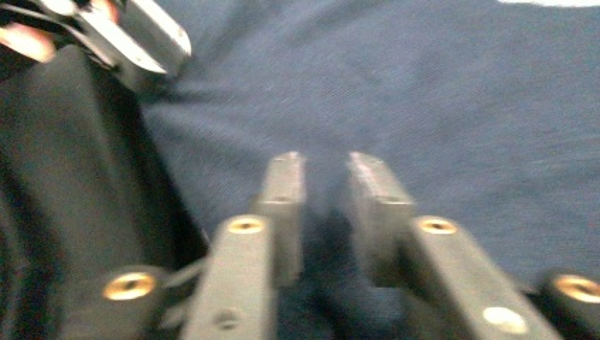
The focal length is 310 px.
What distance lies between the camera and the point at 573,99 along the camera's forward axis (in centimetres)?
18.5

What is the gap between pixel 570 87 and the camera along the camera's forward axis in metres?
0.19

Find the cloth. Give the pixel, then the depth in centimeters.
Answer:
(460,106), 18.4 centimeters

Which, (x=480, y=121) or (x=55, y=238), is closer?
(x=55, y=238)

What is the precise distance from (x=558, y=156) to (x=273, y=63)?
0.573 ft

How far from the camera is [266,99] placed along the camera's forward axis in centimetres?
18.8

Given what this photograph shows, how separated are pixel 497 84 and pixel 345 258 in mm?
161

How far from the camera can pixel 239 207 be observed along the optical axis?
14.6 cm

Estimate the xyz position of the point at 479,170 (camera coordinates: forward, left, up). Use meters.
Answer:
(0.162, -0.096, 0.000)

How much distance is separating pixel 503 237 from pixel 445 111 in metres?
0.08

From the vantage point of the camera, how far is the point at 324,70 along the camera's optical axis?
20.4cm

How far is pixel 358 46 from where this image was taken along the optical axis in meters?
0.22

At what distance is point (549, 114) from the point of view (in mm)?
180

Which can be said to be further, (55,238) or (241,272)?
(55,238)

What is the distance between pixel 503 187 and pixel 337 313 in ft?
0.36

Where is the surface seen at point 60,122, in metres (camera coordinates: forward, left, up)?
(0.167, 0.131, 0.027)

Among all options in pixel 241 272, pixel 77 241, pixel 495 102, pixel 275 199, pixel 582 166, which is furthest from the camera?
pixel 495 102

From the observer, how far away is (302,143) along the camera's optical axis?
17.0cm
